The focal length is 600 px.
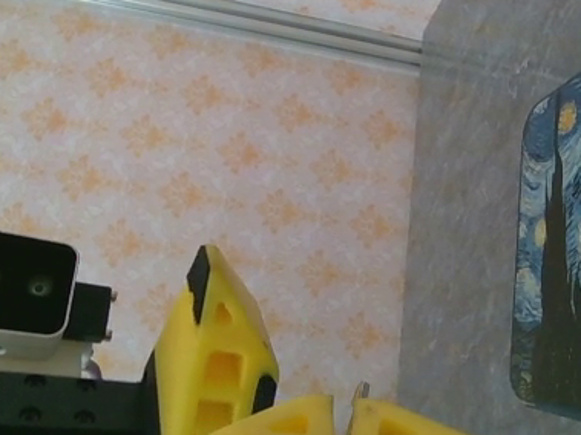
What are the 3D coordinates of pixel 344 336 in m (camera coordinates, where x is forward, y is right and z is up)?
(0.747, 0.068, -0.147)

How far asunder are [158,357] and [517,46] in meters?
0.391

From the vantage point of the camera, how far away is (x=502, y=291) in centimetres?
43.0

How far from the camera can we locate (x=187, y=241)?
76.1 centimetres

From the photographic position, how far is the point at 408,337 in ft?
2.105

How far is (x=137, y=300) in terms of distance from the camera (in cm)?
73.6

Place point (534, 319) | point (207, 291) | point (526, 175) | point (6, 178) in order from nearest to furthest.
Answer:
point (207, 291), point (534, 319), point (526, 175), point (6, 178)

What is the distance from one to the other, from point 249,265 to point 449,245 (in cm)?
28.9

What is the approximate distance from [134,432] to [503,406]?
11.36 inches

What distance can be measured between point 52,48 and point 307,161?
36.4cm

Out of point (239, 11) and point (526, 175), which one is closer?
point (526, 175)

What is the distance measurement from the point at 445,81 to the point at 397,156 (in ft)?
0.597

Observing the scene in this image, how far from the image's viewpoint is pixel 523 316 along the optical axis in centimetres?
23.9

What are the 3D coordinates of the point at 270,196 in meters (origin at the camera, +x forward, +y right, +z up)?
(0.787, -0.025, 0.027)

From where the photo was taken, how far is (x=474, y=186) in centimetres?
51.8

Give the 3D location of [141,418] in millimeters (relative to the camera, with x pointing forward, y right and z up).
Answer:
(204, -48, -66)

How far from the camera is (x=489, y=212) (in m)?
0.474

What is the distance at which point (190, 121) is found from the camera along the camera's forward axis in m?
0.803

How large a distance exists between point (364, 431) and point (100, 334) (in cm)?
17.7

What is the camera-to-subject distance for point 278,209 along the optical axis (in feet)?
2.572

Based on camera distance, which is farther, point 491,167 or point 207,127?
point 207,127

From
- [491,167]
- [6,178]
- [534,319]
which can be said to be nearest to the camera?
[534,319]

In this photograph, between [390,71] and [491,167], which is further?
[390,71]
